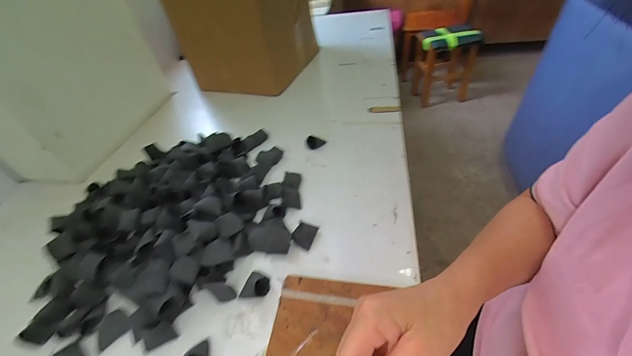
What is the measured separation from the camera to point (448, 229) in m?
1.26

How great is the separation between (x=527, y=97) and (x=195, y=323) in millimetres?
1584

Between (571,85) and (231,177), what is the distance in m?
1.50

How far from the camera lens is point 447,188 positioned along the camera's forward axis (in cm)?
147.6

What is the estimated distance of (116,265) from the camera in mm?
435

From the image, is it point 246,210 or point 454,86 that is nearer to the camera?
point 246,210

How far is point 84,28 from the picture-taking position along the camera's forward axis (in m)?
0.61

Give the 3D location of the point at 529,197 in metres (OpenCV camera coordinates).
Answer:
(0.244, 0.023, 0.318)

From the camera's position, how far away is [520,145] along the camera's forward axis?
139.3 cm

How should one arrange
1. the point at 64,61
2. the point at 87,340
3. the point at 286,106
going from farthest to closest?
the point at 286,106 → the point at 64,61 → the point at 87,340

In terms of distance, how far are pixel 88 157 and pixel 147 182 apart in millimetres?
241

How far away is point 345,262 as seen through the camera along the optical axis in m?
0.41

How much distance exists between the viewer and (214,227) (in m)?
0.42

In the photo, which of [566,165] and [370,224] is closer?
[566,165]

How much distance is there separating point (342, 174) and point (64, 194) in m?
0.64

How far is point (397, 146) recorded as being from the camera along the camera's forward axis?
585 millimetres

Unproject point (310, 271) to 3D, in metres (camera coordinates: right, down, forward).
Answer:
(-0.008, 0.135, 0.404)

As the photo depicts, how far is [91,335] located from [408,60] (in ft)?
7.39

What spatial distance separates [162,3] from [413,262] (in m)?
0.97

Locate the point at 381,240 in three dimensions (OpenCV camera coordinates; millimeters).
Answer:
(103, 97, 433)

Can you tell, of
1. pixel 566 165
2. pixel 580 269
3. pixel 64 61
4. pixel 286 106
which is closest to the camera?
pixel 580 269

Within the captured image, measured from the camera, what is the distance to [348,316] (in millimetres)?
348

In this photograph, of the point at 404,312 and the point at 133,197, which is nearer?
the point at 404,312
